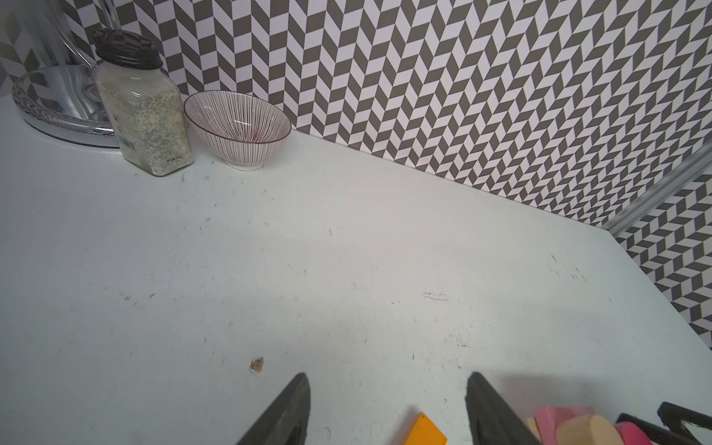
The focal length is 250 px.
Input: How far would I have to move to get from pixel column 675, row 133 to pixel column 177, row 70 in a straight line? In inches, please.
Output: 38.7
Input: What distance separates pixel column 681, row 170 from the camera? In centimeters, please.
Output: 61.4
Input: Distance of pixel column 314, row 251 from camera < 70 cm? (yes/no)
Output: Yes
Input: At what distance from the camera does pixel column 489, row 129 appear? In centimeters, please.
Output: 51.0
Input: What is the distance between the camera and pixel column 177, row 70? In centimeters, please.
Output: 39.7
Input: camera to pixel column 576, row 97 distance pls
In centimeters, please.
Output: 48.1
